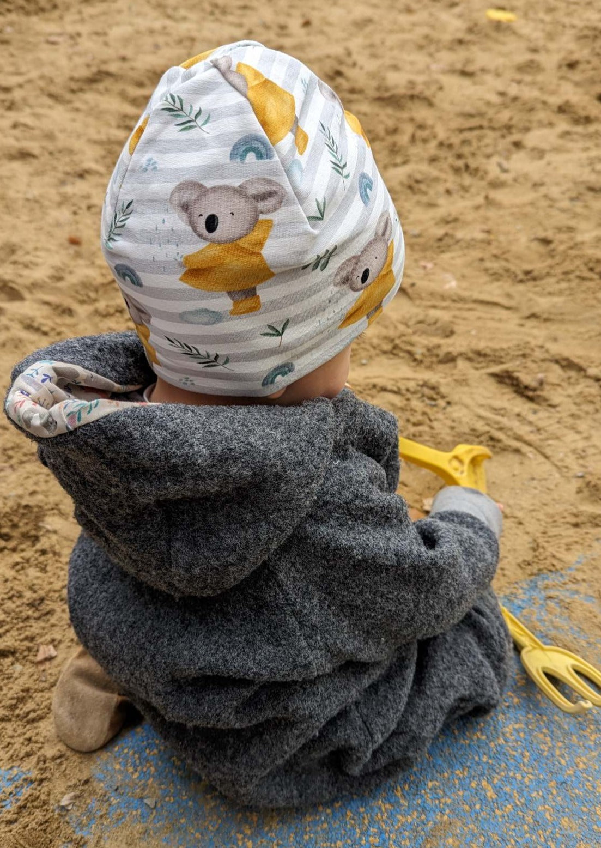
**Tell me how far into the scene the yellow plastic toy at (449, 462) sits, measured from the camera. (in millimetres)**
Somewhere near 942 mm.

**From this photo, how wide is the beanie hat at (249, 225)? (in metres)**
About 0.186 m.

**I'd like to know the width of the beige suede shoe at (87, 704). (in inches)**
Looks like 2.1 in.

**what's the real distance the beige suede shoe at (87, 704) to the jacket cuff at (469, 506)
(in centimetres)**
They're about 31.5 cm apart.

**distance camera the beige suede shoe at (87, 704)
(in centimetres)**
It's about 75.5 cm away.

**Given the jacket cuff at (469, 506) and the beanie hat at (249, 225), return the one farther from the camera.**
The jacket cuff sits farther back.

